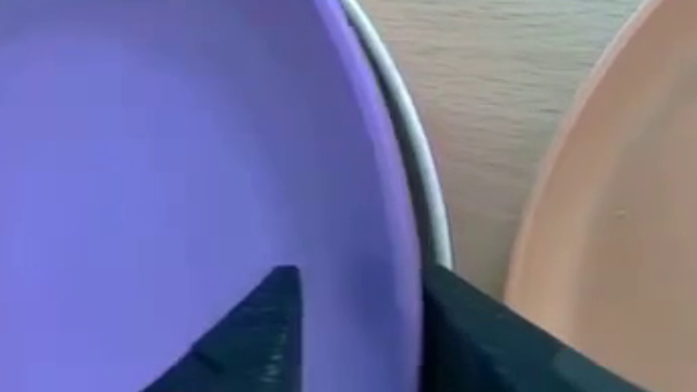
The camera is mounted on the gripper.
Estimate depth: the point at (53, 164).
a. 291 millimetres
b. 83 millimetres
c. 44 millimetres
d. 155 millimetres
d. 155 millimetres
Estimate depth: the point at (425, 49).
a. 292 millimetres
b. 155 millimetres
b. 155 millimetres
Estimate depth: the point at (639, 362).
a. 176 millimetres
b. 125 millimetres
b. 125 millimetres
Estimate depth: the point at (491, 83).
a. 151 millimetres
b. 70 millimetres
a. 151 millimetres
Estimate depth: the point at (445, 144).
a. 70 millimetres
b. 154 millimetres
b. 154 millimetres
